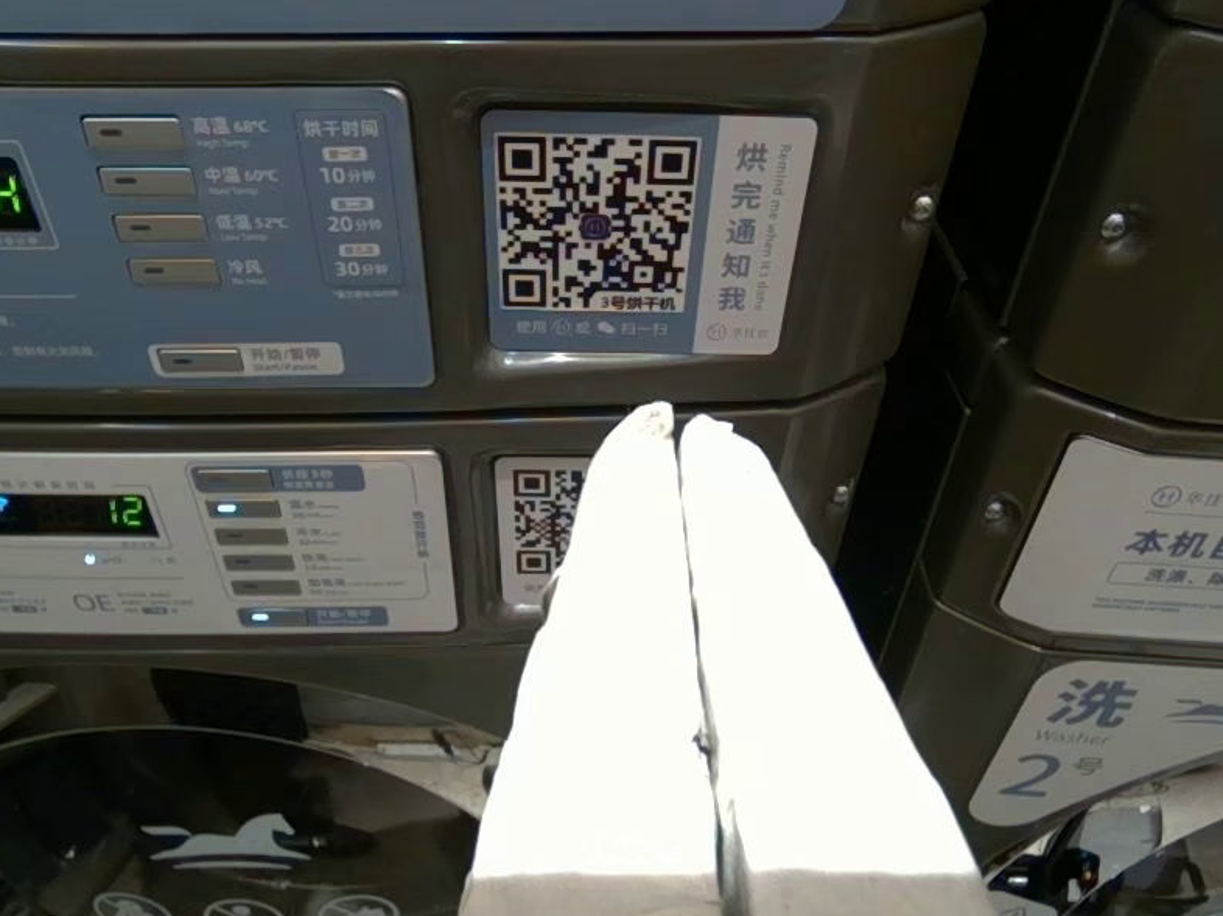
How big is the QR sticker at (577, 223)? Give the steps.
Physical size: about 6.2 cm
Endpoints: (498, 223), (696, 223)
Apparent size = 696 - 498 = 198 px
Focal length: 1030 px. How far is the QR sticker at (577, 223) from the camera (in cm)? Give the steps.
Depth = focal length * physical size / apparent size = 1030 * 6.2 / 198 = 32.3 cm
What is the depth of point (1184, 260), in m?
0.340
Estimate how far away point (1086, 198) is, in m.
0.349
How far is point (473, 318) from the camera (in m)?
0.344
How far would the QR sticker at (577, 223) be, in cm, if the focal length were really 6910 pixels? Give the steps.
Depth = focal length * physical size / apparent size = 6910 * 6.2 / 198 = 216.4 cm
